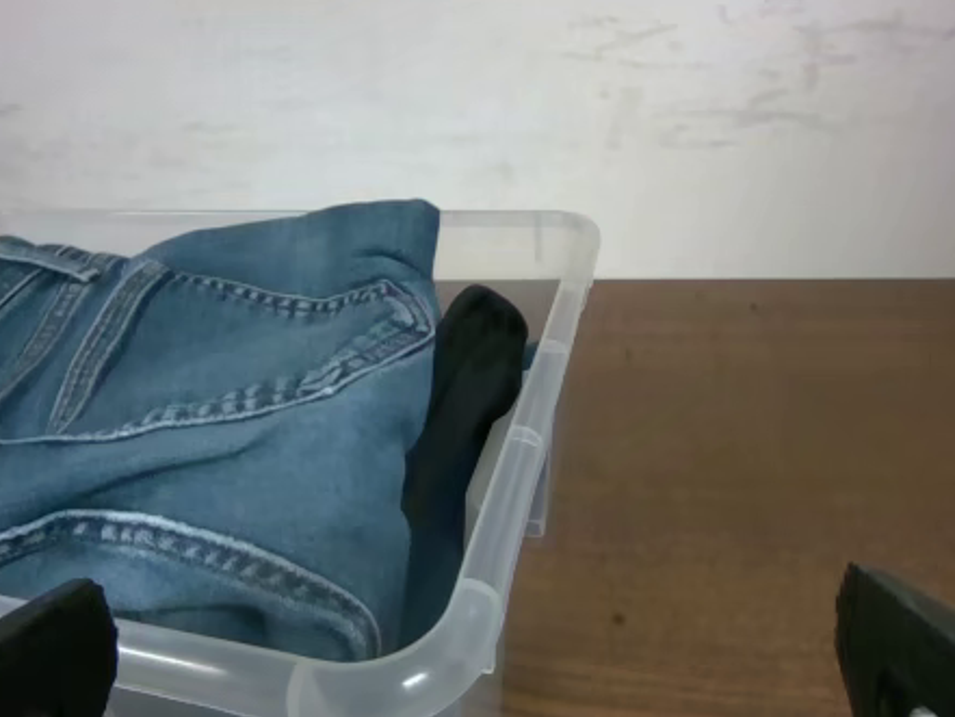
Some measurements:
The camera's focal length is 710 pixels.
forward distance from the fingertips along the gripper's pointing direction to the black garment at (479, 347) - 18 cm
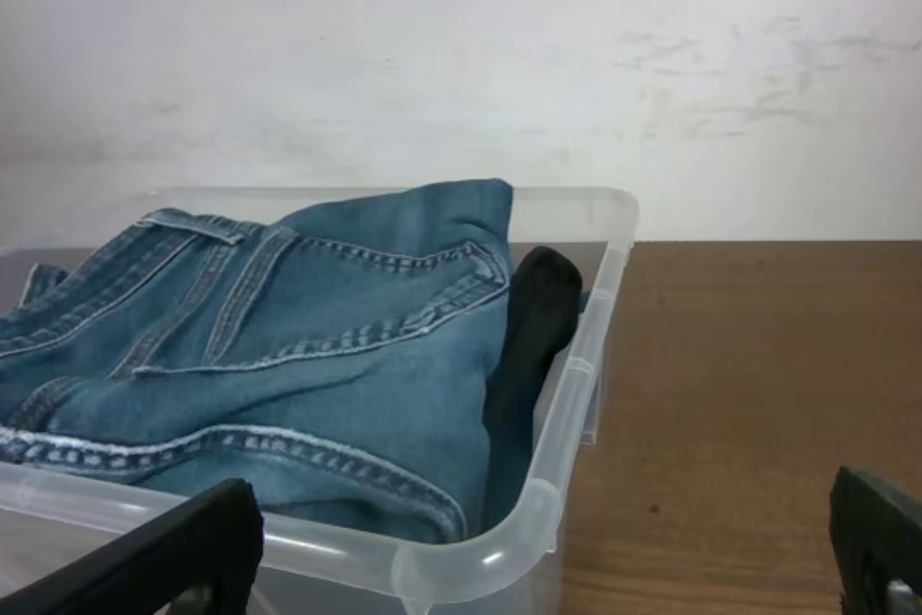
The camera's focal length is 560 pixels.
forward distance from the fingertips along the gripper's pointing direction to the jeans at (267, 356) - 13 cm
